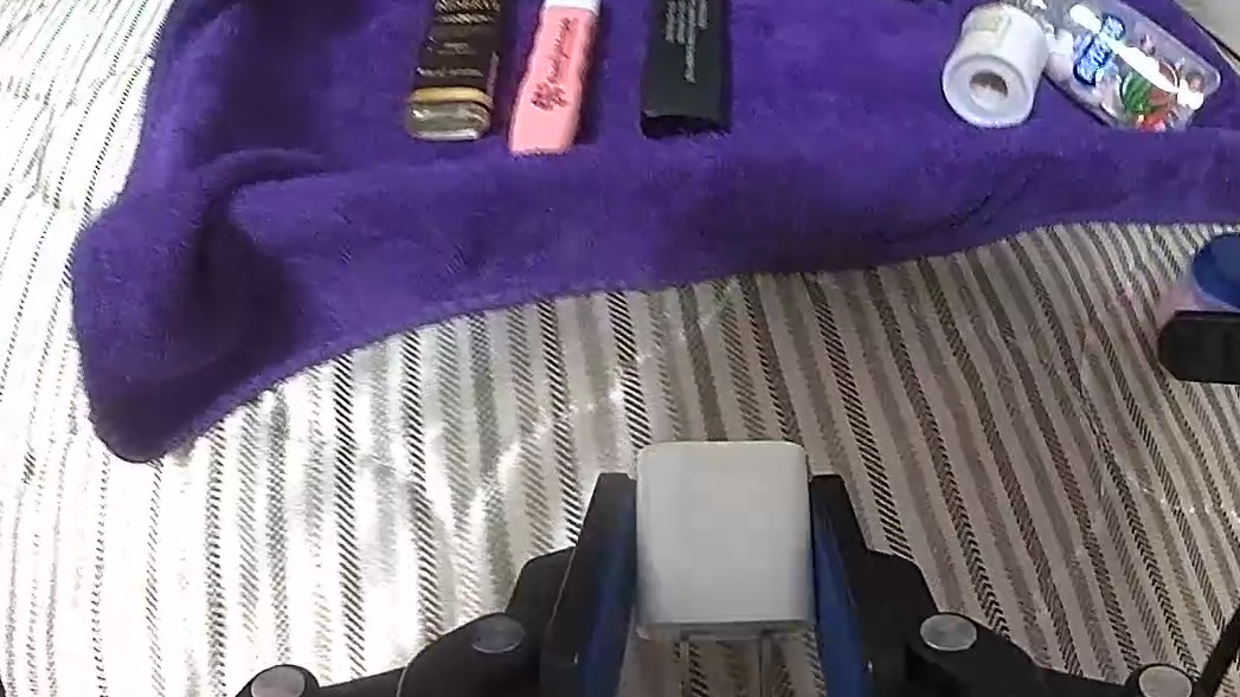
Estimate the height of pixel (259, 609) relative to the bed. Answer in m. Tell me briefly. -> Relative to the bed, the height of pixel (259, 609) is 0.000 meters.
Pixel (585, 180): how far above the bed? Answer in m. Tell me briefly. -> Measured up from the bed, pixel (585, 180) is at 0.034 meters.
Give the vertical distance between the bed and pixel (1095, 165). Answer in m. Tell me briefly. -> Measured up from the bed, pixel (1095, 165) is at 0.032 meters.
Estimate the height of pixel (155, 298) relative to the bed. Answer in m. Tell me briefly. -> Relative to the bed, the height of pixel (155, 298) is 0.040 meters.
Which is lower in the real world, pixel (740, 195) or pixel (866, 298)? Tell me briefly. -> Of pixel (740, 195) and pixel (866, 298), pixel (866, 298) is lower.
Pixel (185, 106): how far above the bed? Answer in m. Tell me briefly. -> Relative to the bed, the height of pixel (185, 106) is 0.039 meters.
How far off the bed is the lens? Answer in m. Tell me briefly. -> The camera is 0.138 meters above the bed.
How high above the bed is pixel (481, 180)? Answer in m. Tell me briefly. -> Measured up from the bed, pixel (481, 180) is at 0.036 meters.
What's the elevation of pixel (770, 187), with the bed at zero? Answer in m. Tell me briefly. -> Pixel (770, 187) is 0.030 meters above the bed.
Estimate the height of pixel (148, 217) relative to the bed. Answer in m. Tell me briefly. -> Measured up from the bed, pixel (148, 217) is at 0.046 meters.
